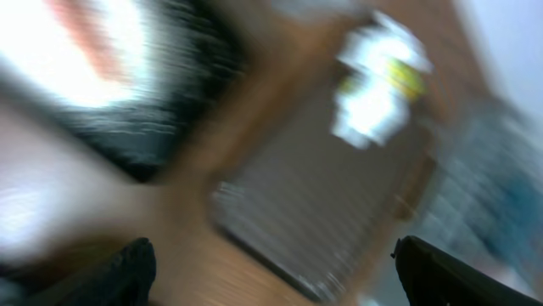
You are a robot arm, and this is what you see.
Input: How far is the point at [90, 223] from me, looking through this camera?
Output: 276 mm
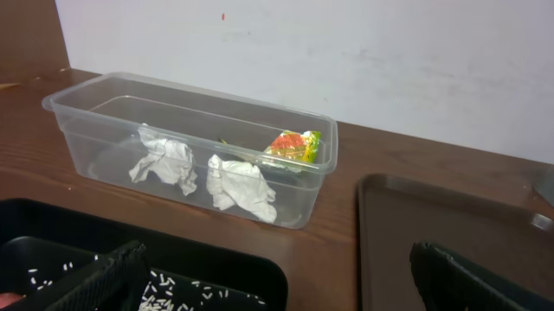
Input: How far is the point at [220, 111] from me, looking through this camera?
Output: 393 mm
